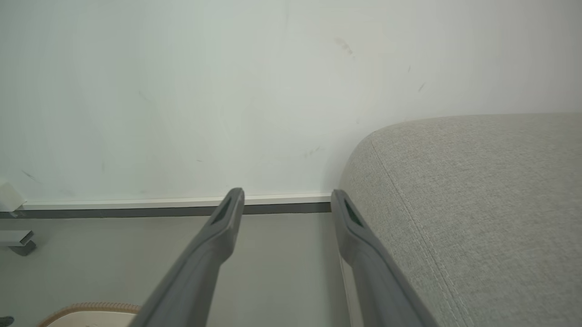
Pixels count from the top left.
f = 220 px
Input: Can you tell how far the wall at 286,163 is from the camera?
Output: 56.4 cm
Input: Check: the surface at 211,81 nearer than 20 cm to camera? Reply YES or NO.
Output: NO
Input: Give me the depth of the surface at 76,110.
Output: 48.3 cm
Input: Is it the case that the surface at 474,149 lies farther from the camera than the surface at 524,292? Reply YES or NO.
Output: YES
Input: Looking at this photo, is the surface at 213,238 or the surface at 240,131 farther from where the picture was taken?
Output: the surface at 240,131
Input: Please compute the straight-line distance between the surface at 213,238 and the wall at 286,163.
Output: 49.1 cm
